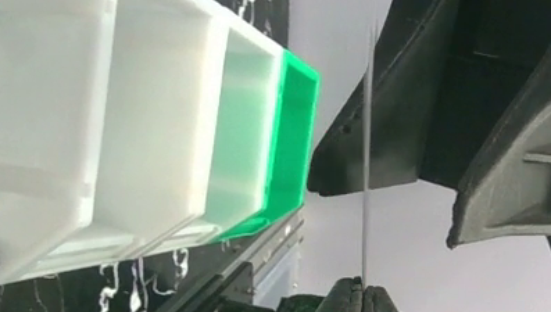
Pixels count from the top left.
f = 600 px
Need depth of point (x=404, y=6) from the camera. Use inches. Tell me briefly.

Roughly 8.3 inches from the viewpoint.

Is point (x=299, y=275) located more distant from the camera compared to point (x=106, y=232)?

Yes

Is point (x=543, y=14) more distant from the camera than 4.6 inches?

Yes

